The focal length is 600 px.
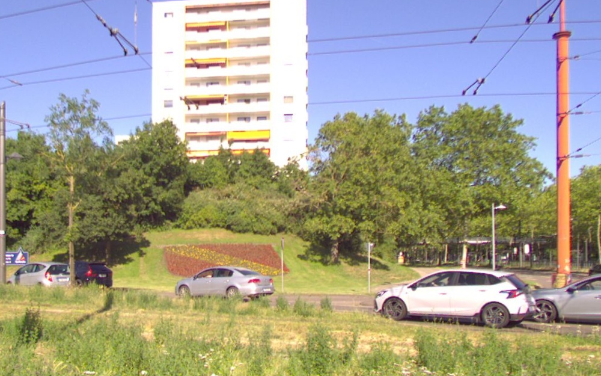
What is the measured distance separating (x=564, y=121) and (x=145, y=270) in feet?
94.6

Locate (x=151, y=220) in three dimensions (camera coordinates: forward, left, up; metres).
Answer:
(51.37, 13.08, -2.71)

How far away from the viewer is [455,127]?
7604cm

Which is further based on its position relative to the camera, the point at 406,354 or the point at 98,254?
the point at 98,254

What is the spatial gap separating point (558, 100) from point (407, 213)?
22515 mm

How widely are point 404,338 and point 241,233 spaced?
40.8m

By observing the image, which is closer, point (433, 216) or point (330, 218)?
point (330, 218)

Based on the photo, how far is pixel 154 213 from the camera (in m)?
49.4

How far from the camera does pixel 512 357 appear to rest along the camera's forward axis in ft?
27.2

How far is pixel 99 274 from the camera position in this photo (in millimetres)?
28394

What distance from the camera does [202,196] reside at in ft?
179

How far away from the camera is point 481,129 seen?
247 feet

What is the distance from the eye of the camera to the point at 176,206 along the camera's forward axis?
53635mm

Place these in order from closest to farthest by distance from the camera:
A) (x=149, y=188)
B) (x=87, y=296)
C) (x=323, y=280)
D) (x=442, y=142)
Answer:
(x=87, y=296) < (x=323, y=280) < (x=149, y=188) < (x=442, y=142)

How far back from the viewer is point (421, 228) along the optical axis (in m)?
72.2

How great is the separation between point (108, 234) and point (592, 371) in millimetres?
36303

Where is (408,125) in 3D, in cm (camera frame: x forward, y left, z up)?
(7905, -1287, 733)

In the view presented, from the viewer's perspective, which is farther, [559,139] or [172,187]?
[172,187]

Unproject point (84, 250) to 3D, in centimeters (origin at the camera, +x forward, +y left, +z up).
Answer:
(4752, 1789, -496)

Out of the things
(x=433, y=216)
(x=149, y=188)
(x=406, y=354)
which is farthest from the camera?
(x=433, y=216)

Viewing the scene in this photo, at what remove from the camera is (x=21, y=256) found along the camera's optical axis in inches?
1614

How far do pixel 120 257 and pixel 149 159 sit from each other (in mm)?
8663

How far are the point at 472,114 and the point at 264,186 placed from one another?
28.9 m
